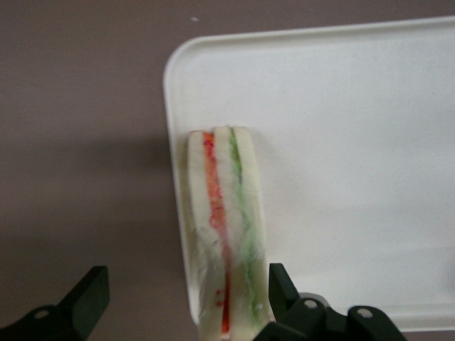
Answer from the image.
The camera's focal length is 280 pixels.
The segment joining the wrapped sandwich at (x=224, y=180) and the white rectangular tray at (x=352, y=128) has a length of 0.123 metres.
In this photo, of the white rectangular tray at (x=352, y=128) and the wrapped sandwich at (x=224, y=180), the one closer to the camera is the wrapped sandwich.
